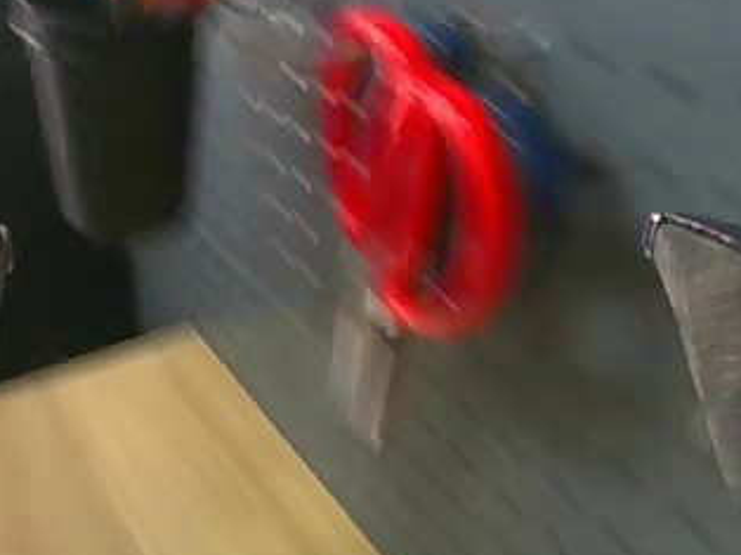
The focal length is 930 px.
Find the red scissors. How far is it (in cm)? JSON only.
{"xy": [428, 185], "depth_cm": 26.0}
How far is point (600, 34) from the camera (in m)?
0.227
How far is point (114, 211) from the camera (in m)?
0.401
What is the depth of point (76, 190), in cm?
39.8
